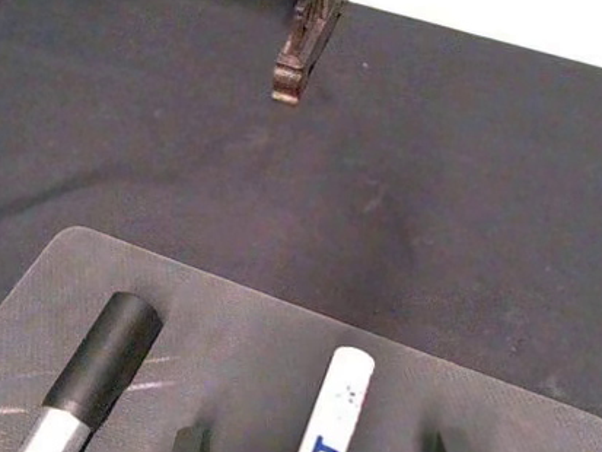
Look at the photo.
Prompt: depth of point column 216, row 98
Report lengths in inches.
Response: About 11.5 in.

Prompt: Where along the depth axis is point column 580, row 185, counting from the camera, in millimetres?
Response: Around 271 mm.

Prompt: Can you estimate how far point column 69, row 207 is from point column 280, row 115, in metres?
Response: Looks like 0.109 m.

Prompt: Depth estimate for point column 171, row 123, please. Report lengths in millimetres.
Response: 278 mm from the camera.

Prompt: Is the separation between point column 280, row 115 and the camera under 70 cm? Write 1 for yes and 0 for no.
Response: 1

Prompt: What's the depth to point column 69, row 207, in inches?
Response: Roughly 9.5 in from the viewpoint.

